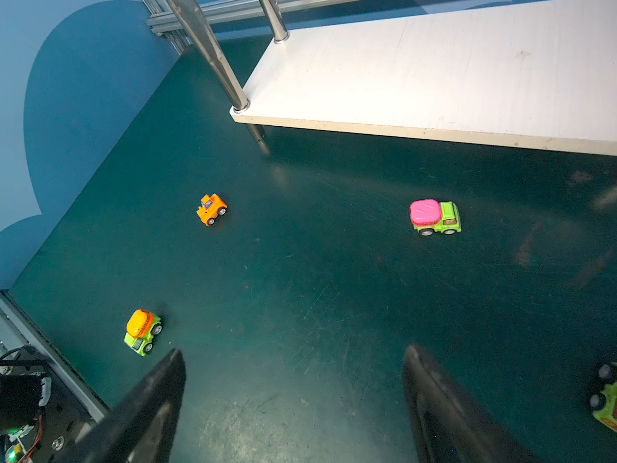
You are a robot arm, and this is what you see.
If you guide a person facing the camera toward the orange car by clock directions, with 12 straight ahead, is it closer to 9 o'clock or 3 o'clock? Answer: 3 o'clock
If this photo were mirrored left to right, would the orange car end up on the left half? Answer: no
